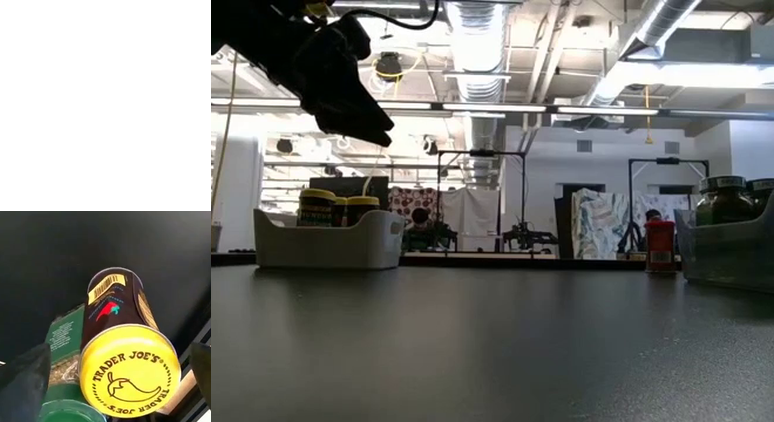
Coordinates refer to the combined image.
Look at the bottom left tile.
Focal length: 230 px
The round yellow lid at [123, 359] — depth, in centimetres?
9.9
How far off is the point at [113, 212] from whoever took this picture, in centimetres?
16.9
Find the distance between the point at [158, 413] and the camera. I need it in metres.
0.286
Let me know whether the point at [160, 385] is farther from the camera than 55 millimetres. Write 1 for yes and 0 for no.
1
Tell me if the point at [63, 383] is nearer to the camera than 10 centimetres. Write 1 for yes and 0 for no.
0
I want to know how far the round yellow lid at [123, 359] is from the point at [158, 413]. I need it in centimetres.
22.1
